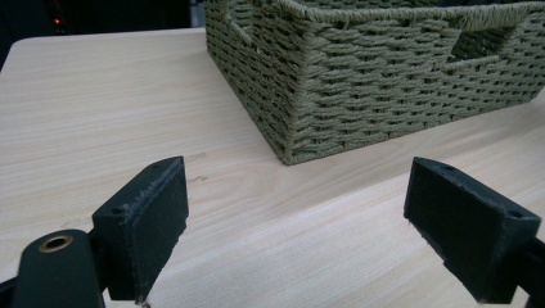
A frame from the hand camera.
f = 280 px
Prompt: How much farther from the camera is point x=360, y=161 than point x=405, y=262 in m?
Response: Approx. 0.07 m.

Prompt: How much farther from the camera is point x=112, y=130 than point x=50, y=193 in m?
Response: Approx. 0.06 m.

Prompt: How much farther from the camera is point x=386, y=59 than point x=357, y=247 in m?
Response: Approx. 0.03 m.

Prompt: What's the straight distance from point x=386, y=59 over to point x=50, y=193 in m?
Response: Approx. 0.27 m.

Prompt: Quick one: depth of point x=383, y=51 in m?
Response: Approx. 0.21 m.

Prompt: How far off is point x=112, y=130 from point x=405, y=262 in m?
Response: Approx. 0.27 m.

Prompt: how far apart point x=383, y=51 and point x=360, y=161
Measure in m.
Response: Approx. 0.10 m.

